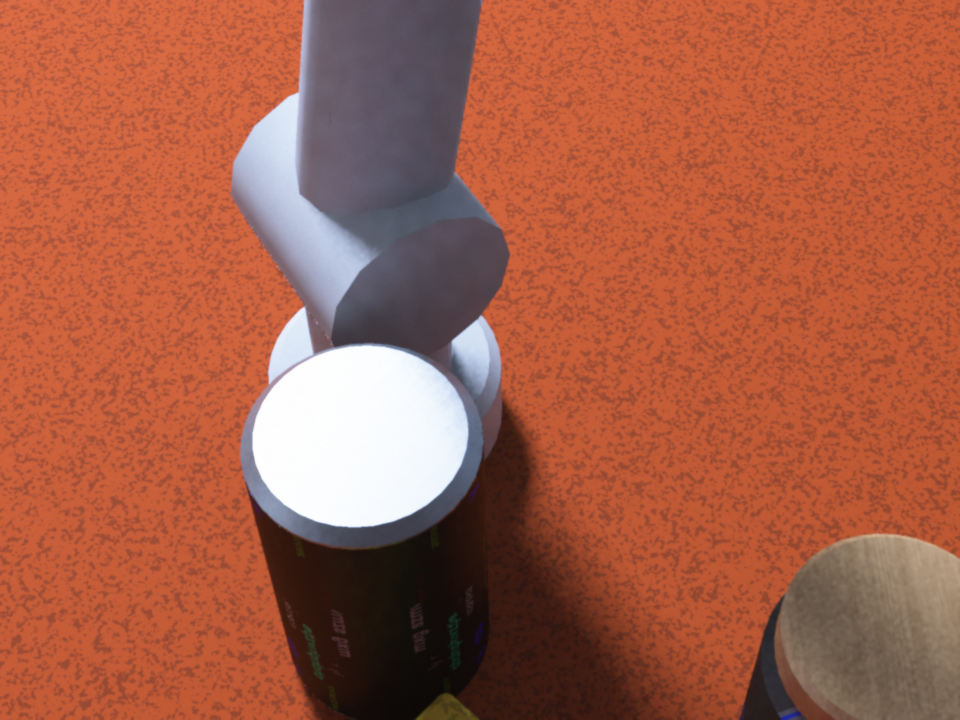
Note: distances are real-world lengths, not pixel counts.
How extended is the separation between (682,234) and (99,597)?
261mm

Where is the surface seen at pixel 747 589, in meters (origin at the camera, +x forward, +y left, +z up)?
(0.536, -0.090, -0.077)

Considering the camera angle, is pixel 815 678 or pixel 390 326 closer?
pixel 815 678

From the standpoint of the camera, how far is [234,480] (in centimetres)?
56.5

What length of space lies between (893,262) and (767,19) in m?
0.142

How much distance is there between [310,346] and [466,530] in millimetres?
140

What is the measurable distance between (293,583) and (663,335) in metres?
0.209

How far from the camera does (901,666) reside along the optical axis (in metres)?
0.379

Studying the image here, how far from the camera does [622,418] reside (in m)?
0.578

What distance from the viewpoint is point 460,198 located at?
0.466 metres

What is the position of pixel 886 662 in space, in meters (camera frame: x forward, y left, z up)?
(0.380, -0.097, -0.072)

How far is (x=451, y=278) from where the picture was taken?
47.8cm

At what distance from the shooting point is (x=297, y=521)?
41.6 centimetres

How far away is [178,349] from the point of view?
600mm

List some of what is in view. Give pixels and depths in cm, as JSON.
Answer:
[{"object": "can", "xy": [373, 526], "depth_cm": 41.3}]

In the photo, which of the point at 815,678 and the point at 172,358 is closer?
the point at 815,678

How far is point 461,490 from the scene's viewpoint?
0.422 meters

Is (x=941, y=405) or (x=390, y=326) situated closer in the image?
(x=390, y=326)
